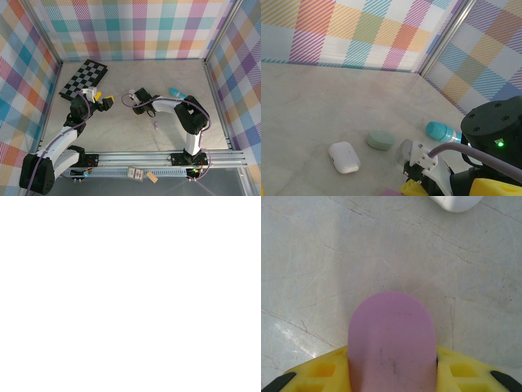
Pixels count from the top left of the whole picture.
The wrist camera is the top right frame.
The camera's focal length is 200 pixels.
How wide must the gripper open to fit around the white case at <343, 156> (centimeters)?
4.2 cm.
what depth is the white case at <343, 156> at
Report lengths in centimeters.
34.1 cm.
